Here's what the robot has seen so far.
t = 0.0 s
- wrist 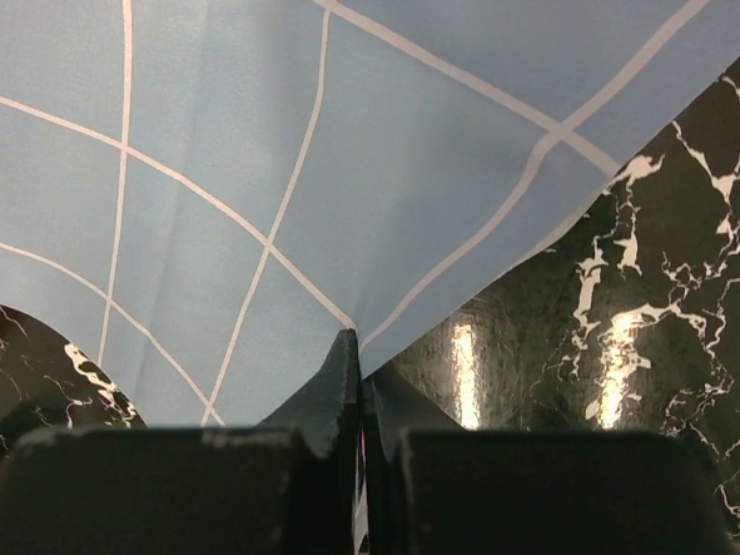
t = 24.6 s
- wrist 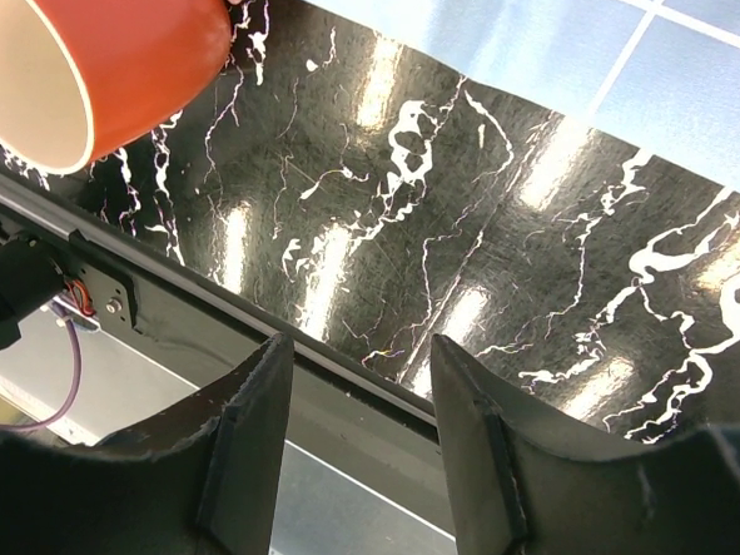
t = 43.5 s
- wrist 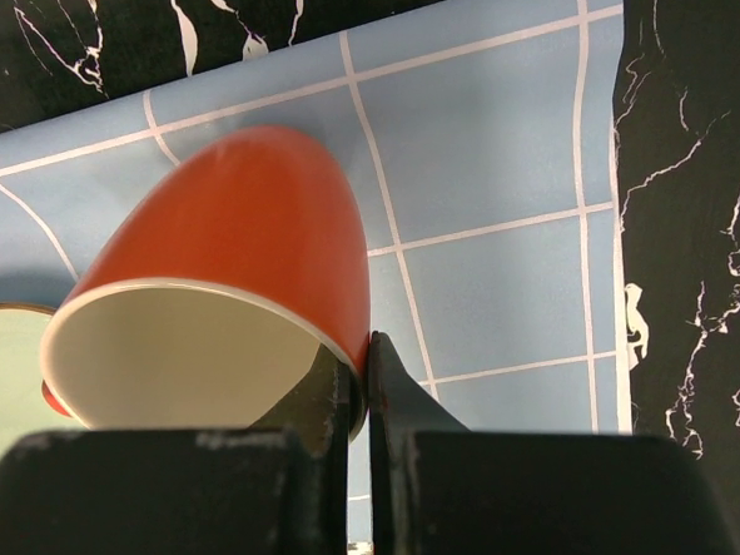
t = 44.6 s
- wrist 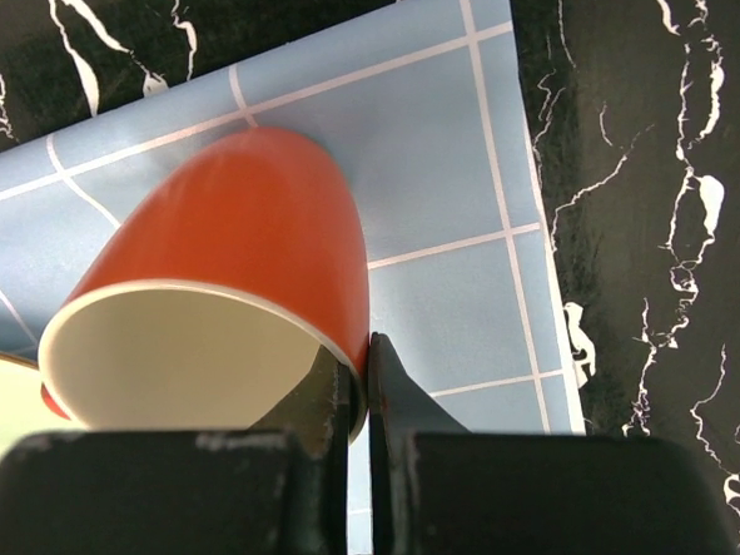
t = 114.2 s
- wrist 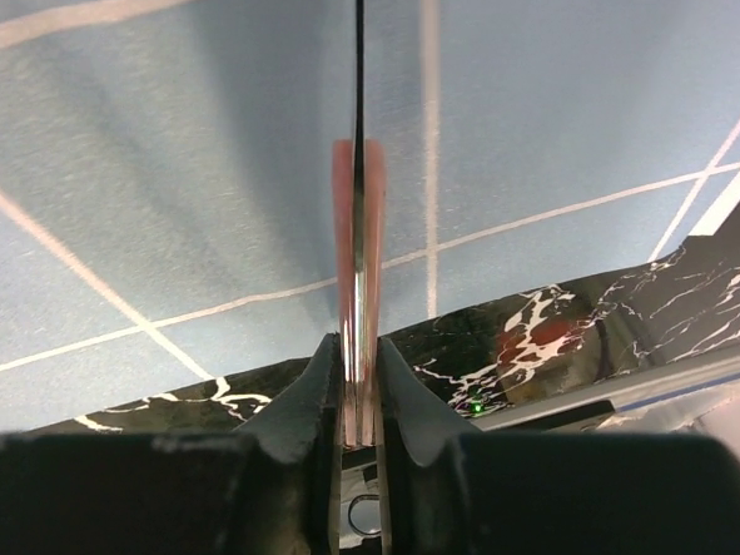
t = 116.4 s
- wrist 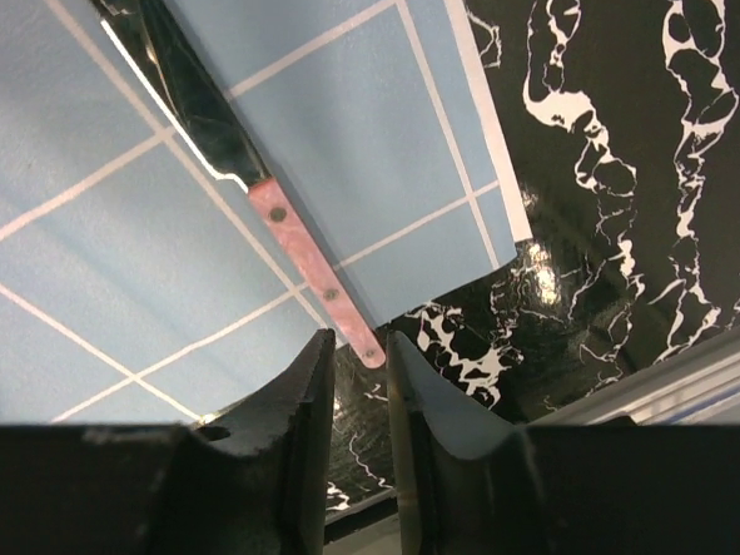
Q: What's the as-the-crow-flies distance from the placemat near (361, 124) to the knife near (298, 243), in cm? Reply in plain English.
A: About 4.9 cm.
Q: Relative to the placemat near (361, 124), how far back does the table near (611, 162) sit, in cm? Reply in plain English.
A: 4.3 cm.
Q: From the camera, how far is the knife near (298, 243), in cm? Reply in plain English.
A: The depth is 18.5 cm.
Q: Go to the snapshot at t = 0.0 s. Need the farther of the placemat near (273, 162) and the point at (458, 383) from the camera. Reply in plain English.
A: Farther: the point at (458, 383)
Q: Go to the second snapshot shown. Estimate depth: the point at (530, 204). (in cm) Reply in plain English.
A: Maybe 23.7 cm.
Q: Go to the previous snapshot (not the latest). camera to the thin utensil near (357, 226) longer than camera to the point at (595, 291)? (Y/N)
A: N
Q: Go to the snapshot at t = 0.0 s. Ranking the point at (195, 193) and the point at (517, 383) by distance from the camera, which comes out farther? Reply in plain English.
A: It would be the point at (517, 383).
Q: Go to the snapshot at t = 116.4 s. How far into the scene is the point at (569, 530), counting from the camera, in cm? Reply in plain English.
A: 3.3 cm, roughly.
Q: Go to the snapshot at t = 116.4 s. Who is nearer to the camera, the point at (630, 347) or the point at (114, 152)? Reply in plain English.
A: I'd say the point at (114, 152).
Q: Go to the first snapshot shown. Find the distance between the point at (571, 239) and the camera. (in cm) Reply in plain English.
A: 21.3 cm from the camera.
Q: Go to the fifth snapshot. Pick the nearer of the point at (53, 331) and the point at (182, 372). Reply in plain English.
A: The point at (53, 331) is in front.
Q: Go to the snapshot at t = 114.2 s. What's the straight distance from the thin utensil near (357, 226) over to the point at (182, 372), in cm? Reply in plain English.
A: About 9.4 cm.
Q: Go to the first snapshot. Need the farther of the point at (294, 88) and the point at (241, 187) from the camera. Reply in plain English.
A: That would be the point at (241, 187).
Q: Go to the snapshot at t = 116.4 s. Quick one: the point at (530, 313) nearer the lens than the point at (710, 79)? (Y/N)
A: N
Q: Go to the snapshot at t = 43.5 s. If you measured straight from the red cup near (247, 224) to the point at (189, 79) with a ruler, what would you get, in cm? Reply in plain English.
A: About 11.3 cm.
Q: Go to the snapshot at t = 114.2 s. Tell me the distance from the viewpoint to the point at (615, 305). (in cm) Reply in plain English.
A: Its depth is about 21.7 cm.
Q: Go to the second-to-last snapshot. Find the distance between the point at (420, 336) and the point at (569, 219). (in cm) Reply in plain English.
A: I get 7.3 cm.
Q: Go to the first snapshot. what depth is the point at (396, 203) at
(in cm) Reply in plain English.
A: I'd say 20.1 cm.
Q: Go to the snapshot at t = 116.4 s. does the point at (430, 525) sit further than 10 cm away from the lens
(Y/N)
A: N
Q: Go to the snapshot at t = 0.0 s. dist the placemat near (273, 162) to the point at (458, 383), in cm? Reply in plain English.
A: It comes to 15.7 cm.
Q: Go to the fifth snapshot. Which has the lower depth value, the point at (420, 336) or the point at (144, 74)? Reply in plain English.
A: The point at (144, 74) is in front.
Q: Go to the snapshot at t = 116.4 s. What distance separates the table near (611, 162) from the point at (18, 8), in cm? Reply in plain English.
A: Best guess: 21.4 cm.
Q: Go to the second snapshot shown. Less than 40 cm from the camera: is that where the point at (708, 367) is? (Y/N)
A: Y
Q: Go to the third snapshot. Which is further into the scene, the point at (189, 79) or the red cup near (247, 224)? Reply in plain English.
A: The point at (189, 79) is further away.
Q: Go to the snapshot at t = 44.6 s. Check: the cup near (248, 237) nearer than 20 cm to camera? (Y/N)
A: Y
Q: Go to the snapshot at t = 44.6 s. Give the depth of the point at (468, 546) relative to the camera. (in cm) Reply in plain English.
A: The depth is 3.0 cm.
